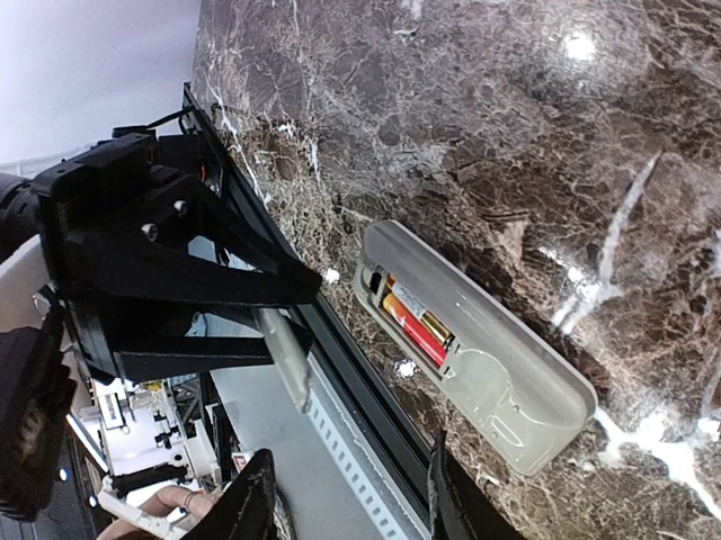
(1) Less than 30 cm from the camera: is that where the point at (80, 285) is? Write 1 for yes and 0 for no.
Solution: 1
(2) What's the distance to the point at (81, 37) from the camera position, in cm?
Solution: 42.0
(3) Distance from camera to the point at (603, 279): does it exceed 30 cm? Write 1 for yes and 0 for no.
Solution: 0
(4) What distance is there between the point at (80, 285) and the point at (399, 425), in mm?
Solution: 189
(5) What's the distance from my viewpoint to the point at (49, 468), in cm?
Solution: 8.3
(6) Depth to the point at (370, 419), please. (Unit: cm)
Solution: 24.9
